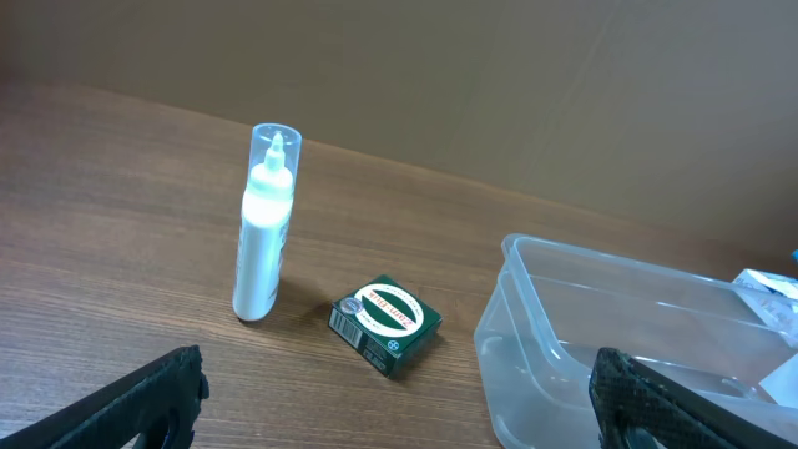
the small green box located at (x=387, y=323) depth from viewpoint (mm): 298
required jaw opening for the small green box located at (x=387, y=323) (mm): 66
